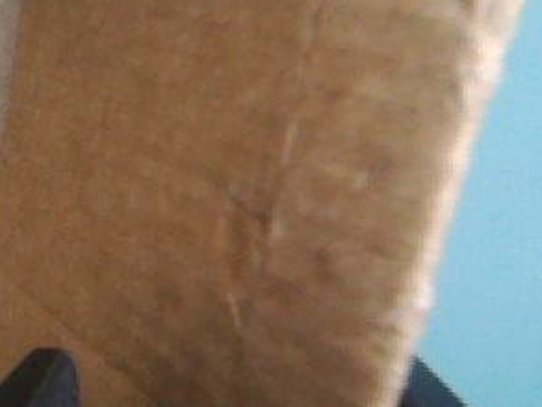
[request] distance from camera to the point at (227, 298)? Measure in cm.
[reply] 10.9 centimeters
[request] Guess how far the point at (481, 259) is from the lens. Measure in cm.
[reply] 21.2 centimeters
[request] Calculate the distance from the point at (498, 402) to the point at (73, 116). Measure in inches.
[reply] 5.0 inches
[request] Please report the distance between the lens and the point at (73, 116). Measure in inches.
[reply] 5.7 inches
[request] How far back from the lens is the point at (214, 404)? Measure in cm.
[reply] 11.0 centimeters
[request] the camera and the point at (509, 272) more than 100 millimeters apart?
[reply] yes
